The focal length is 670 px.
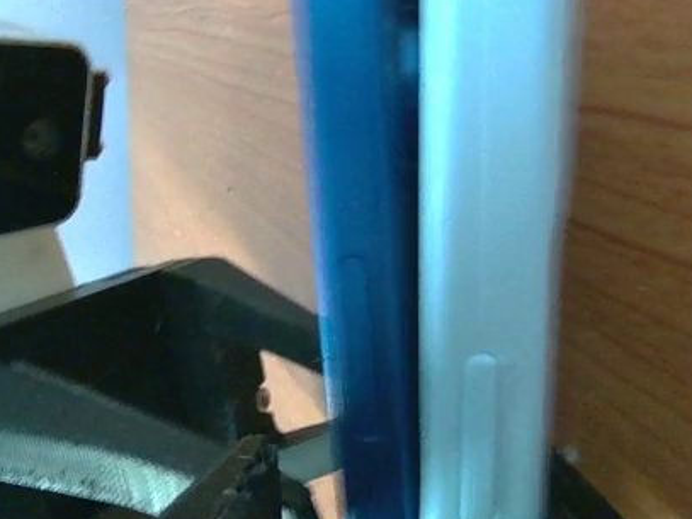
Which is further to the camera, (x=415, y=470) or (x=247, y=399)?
(x=247, y=399)

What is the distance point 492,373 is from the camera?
64 millimetres

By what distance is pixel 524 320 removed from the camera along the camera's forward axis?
2.45 inches

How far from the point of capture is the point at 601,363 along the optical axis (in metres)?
0.103

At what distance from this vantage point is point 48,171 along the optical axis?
0.501 feet

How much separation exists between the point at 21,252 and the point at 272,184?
8.2 centimetres

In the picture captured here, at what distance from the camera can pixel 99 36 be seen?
0.495 meters

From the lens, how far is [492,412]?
0.213 feet

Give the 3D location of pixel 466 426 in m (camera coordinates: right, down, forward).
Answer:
(0.012, 0.016, 0.066)

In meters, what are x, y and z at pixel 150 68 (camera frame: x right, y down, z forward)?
(-0.109, -0.106, 0.374)

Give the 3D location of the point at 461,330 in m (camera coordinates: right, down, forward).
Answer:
(0.011, 0.007, 0.063)

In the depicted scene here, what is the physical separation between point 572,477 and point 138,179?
1.327 feet

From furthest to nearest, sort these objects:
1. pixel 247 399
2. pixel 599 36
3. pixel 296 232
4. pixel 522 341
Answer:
1. pixel 296 232
2. pixel 247 399
3. pixel 599 36
4. pixel 522 341

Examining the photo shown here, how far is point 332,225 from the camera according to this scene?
0.069 m

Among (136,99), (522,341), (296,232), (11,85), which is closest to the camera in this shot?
(522,341)

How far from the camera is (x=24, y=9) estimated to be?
46.9 cm

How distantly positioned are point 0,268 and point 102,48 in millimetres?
385

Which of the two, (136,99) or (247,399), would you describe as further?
(136,99)

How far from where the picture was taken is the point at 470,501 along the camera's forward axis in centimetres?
6.8

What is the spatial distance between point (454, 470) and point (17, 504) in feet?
0.307

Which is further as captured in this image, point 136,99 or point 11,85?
point 136,99

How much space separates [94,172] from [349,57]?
20.00 inches
